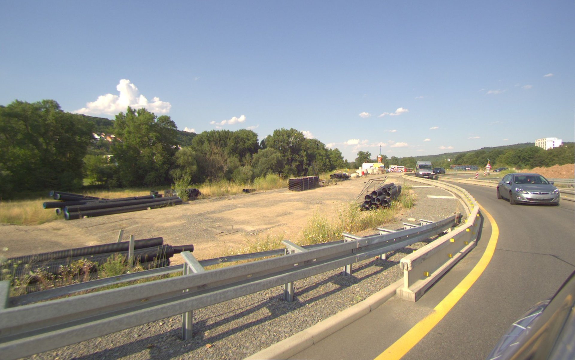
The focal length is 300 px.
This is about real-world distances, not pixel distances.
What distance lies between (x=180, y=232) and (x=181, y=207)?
6918 mm

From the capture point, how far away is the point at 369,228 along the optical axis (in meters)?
9.45

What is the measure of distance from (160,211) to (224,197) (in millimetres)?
5684

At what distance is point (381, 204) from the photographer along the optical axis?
42.5 ft

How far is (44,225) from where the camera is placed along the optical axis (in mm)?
14138

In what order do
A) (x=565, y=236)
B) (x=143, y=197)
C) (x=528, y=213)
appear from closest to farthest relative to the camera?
1. (x=565, y=236)
2. (x=528, y=213)
3. (x=143, y=197)

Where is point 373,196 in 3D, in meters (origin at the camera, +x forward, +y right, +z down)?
(15.27, 4.62, 0.95)

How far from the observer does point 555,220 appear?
31.1 feet

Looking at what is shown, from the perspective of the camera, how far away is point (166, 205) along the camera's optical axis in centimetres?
1835

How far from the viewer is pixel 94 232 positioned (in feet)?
38.2

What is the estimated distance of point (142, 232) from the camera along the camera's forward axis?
37.3ft

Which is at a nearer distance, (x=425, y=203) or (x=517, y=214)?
(x=517, y=214)

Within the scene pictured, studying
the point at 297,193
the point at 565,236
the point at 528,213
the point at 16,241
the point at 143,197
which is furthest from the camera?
the point at 297,193

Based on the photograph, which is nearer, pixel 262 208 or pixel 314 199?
pixel 262 208

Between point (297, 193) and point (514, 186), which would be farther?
point (297, 193)

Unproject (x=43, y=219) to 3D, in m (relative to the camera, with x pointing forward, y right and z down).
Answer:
(14.64, -11.82, 2.03)

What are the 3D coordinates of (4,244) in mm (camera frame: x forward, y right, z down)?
(9609, -9030, 2099)

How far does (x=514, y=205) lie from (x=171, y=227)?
15.0 m

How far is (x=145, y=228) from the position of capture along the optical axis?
12.2 m

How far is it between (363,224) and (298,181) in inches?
658

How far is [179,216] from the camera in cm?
1471

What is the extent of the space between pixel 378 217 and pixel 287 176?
22.1 meters

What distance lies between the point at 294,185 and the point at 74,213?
54.0 ft
